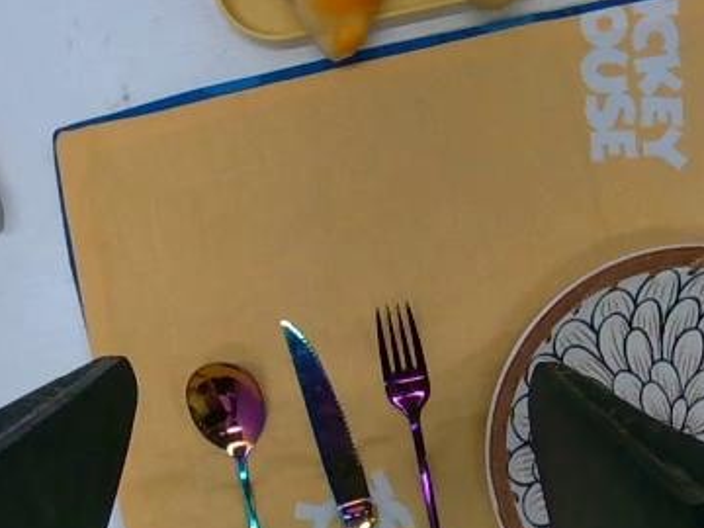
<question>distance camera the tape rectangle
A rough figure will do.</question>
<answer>I can't spot any tape rectangle.</answer>
